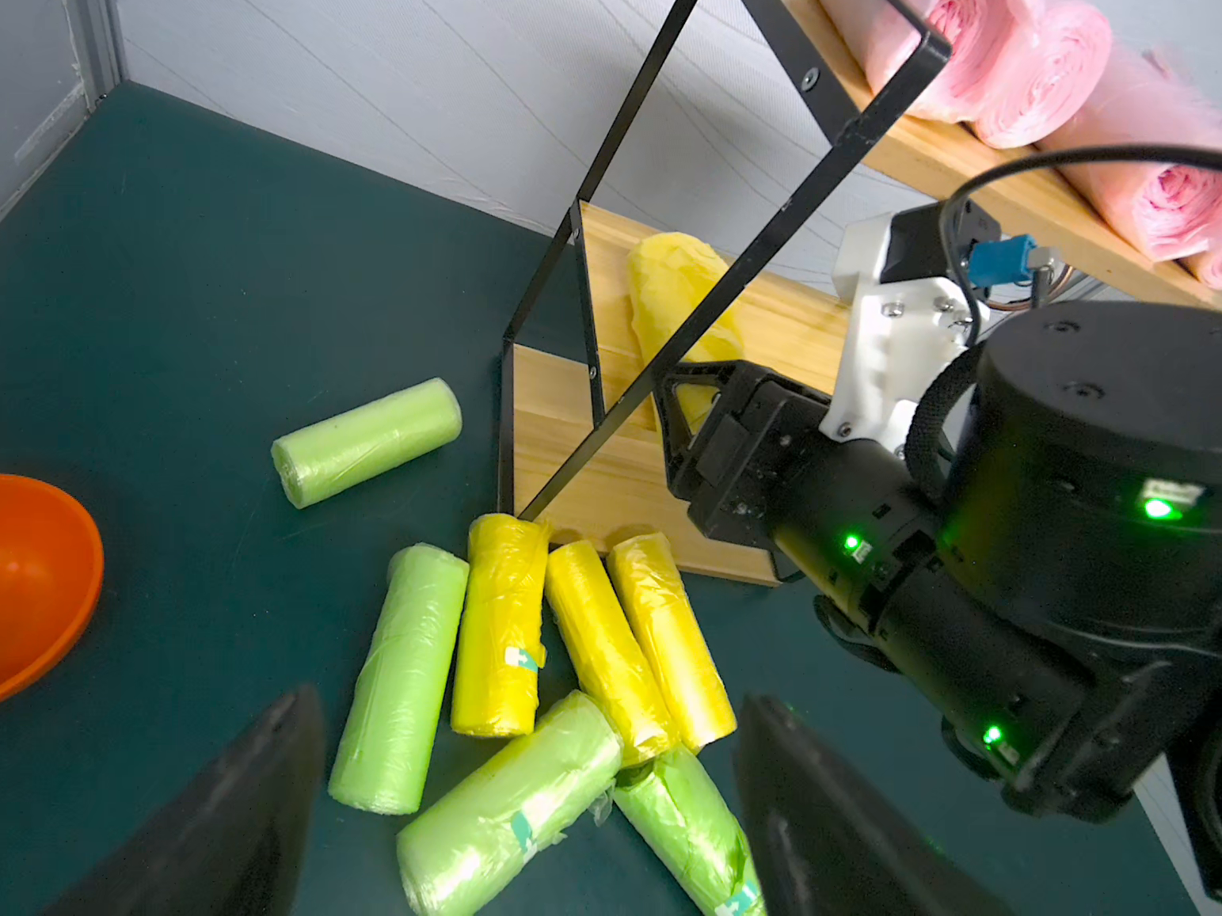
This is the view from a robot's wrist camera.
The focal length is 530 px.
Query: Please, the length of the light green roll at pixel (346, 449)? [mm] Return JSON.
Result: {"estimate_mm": 138}
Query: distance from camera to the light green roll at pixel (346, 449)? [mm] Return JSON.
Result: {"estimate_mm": 377}
